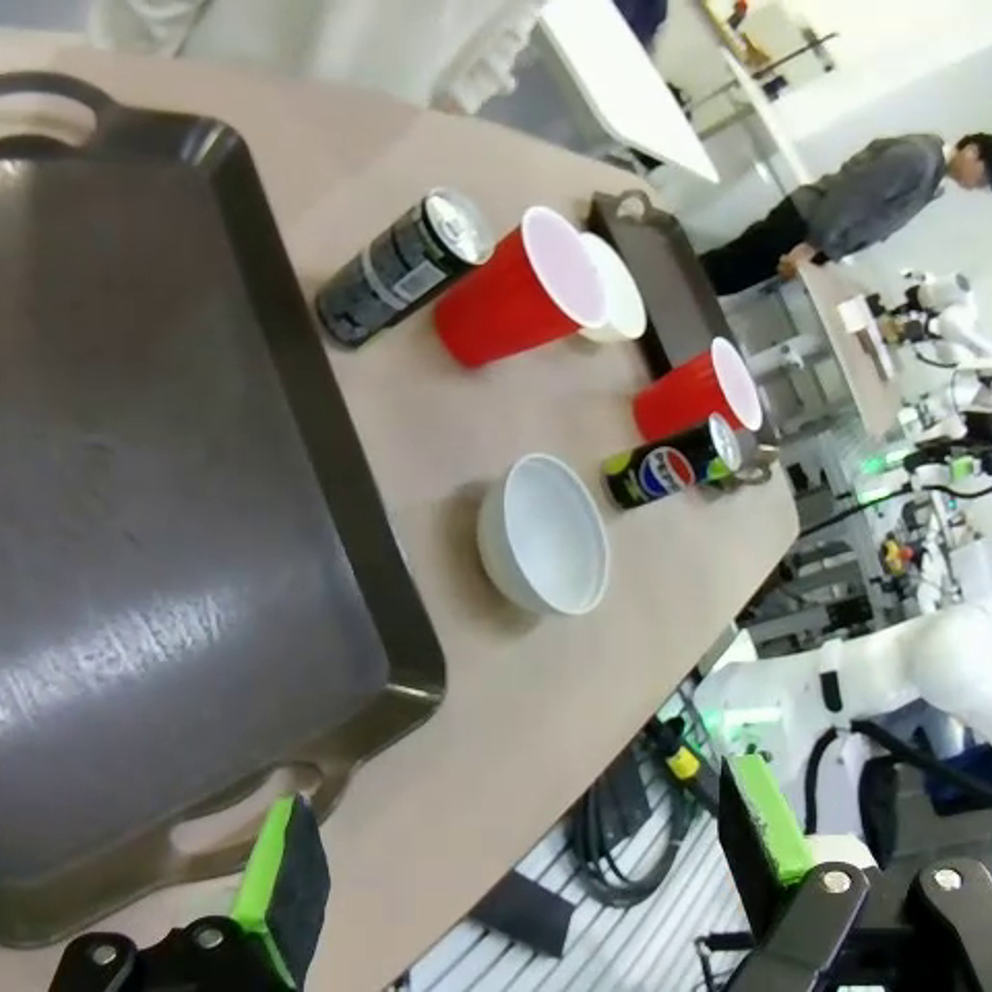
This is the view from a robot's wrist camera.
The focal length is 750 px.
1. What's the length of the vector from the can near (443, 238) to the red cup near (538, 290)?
approx. 12.6cm
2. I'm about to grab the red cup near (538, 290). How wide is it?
approx. 8.1cm
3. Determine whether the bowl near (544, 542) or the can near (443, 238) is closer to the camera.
the can
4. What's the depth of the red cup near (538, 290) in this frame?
approx. 50.7cm
